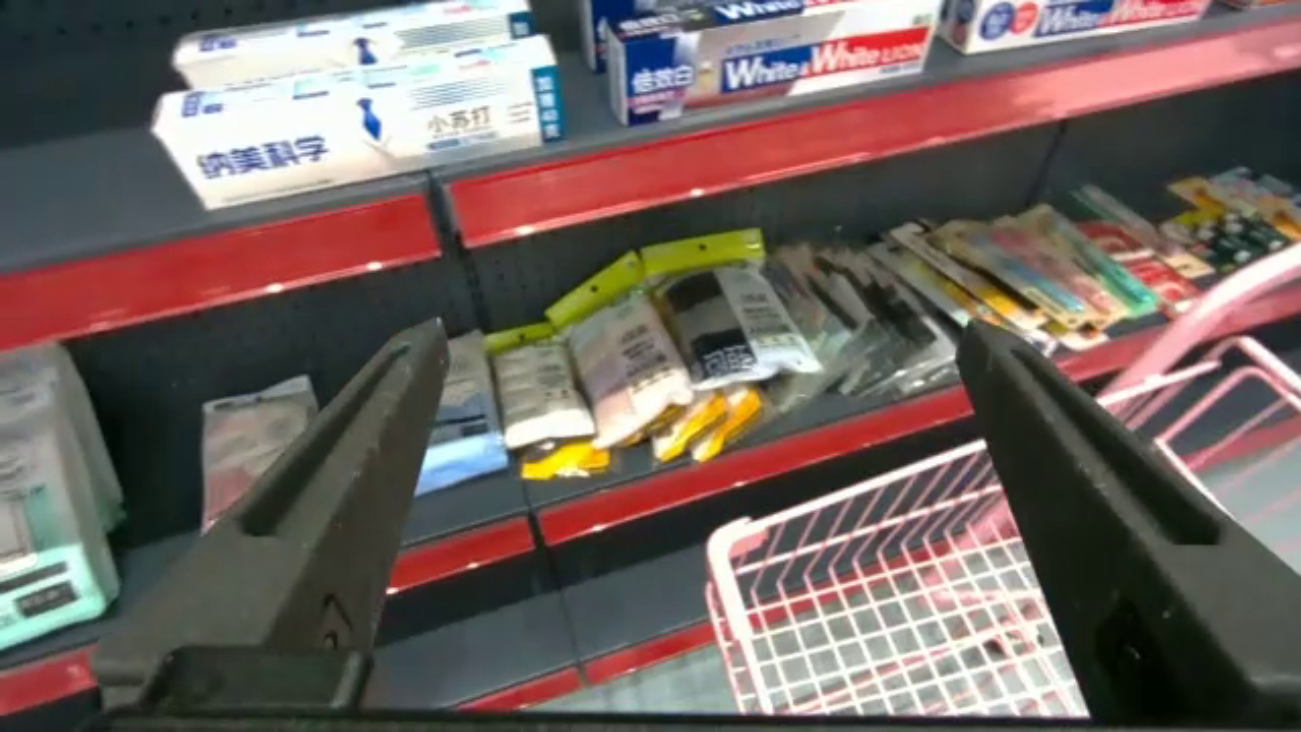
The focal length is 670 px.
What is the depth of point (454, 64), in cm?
38.4
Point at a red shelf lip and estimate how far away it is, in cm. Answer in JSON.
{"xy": [558, 194], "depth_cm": 41.5}
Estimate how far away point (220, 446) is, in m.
0.729
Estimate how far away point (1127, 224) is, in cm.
99.6
